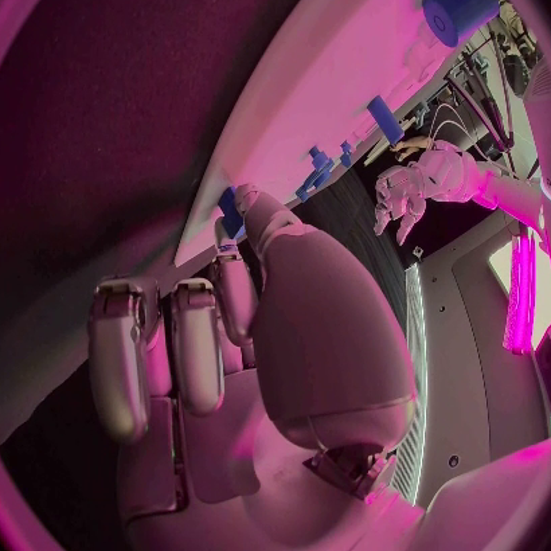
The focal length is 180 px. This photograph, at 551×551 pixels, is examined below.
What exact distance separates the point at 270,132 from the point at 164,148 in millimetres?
47

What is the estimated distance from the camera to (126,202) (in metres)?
0.065

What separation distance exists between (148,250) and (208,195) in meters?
0.058

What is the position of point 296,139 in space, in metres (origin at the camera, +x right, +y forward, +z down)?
(0.013, 0.099, -0.067)

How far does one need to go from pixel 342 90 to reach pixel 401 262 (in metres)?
3.409

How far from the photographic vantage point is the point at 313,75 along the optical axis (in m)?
0.054

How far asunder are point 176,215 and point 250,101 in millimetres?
80

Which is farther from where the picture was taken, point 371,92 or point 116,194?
point 371,92

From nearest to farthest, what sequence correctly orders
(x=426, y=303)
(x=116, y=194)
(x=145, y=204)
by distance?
(x=116, y=194), (x=145, y=204), (x=426, y=303)

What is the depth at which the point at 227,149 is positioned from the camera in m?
0.081

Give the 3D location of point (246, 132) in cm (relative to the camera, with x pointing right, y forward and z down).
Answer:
(-1.3, 7.2, -5.3)

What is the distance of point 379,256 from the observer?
1.941 metres

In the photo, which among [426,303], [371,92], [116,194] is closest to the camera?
[116,194]

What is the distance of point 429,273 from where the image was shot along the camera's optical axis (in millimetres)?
2257

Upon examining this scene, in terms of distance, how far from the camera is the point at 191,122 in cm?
6.0

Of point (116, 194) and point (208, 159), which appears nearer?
point (116, 194)

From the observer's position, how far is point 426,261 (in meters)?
2.479

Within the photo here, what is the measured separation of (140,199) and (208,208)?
5.8cm

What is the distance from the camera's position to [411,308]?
213.8 centimetres

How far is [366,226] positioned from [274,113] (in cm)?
217.1

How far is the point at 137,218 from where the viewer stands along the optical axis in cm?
8.0

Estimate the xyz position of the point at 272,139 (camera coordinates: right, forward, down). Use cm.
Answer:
(-0.1, 7.9, -5.3)

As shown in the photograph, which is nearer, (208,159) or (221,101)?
(221,101)
